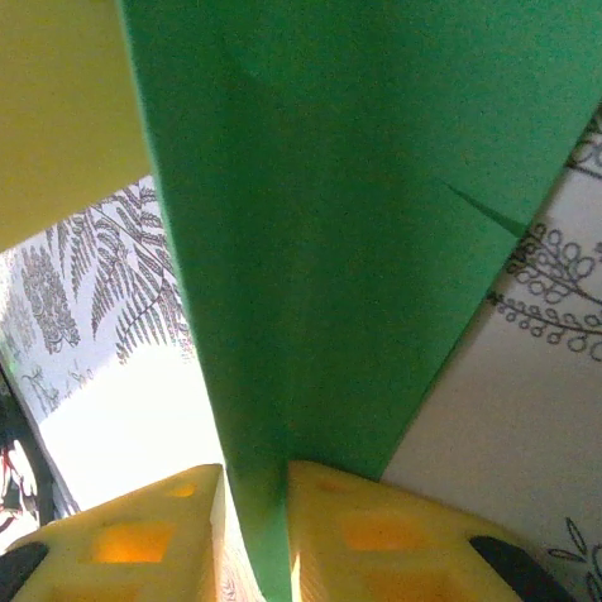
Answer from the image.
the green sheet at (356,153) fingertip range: 6.2 centimeters
